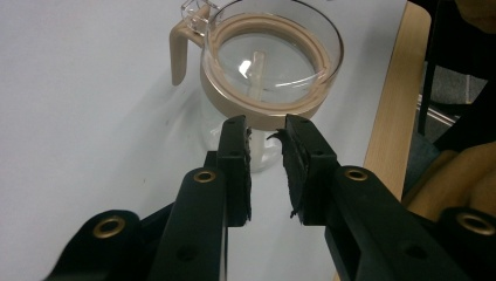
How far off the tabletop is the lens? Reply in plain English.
The camera is at 8.0 in.
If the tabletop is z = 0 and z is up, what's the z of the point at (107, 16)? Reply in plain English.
Its height is 0.0 in.
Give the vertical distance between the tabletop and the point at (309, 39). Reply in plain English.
Its height is 3.7 in.
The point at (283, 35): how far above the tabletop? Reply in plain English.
It's 3.6 in up.
